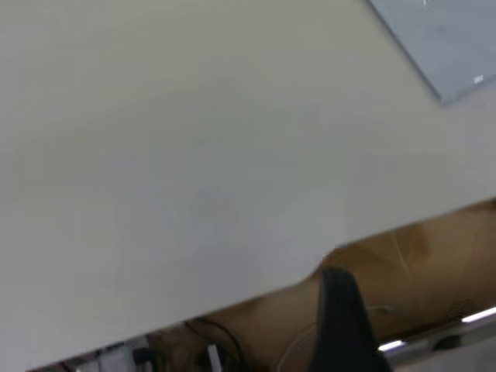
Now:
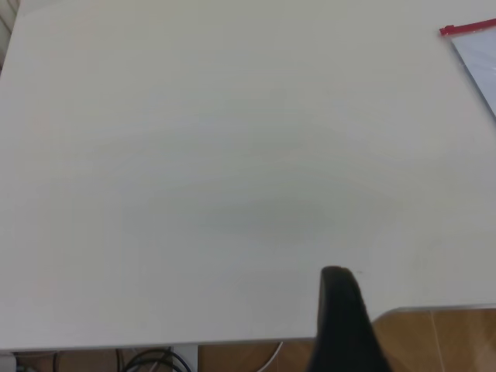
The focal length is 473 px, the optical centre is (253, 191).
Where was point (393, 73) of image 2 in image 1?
[291, 10]
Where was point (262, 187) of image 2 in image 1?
[192, 164]
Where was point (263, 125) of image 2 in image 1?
[176, 99]
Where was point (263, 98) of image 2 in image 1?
[168, 68]
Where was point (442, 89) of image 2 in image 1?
[341, 17]
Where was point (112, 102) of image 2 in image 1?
[13, 110]
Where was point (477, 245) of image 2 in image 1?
[397, 170]
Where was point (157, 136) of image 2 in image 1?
[72, 136]
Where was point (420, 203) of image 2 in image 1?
[341, 142]
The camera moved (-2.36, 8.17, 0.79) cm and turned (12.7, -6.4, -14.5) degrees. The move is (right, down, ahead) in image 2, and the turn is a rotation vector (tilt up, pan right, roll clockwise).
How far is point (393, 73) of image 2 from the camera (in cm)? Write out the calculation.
In image 1: (291, 10)
Lens distortion: small
With the camera's turn undone = (291, 10) rotated by (-12.7, 6.4, 14.5) degrees = (371, 140)
Parallax in y = 140 - 73 = 67 px
Pixels from centre = 140 - 191 = -51 px
Depth = (focal length · move down - pixels from centre · move ahead) / parallax = (473 · 8.17 - (-51) · 0.79) / 67 = (3864.41 - (-40.29)) / 67 = 3904.7 / 67 = 58.3 cm
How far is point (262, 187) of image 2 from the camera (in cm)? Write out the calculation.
In image 1: (192, 164)
Lens distortion: small
With the camera's turn undone = (192, 164) rotated by (-12.7, 6.4, 14.5) degrees = (240, 261)
Parallax in y = 261 - 187 = 74 px
Pixels from centre = 261 - 191 = 70 px
Depth = (focal length · move down - pixels from centre · move ahead) / parallax = (473 · 8.17 - 70 · 0.79) / 74 = (3864.41 - 55.3) / 74 = 3809.11 / 74 = 51.5 cm
